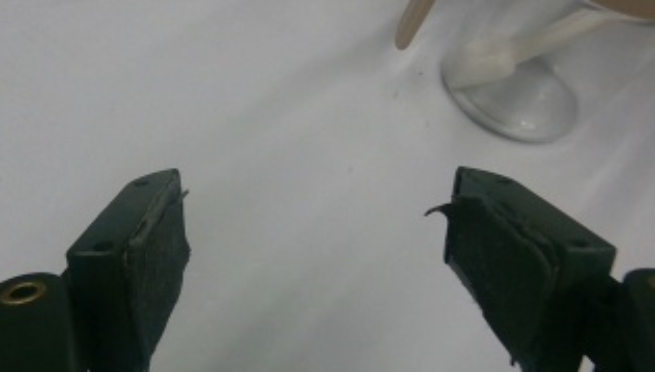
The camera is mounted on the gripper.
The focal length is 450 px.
Is it more than 50 centimeters from the camera to the surface at (504,48)?
1. Yes
2. No
Answer: 2.
The jar at (518,84) to the surface at (389,221), how far?
1. 0.9 centimeters
2. 2.0 centimeters
3. 9.5 centimeters
4. 4.4 centimeters
Answer: 3.
How far does the surface at (483,190) lie from the point of view of this shot?
1. 9.7 centimeters
2. 19.1 centimeters
Answer: 1.
Estimate the true distance between the surface at (315,186) and the surface at (364,19).
1. 51.0 centimeters
2. 11.8 centimeters
3. 19.2 centimeters
4. 31.3 centimeters
Answer: 2.
How far back from the lens is the jar at (518,84)?
1. 42.9 centimeters
2. 6.4 centimeters
3. 22.8 centimeters
4. 12.1 centimeters
Answer: 3.
the surface at (577,285) vs the surface at (273,52), which is further away
1. the surface at (577,285)
2. the surface at (273,52)
Answer: 2.
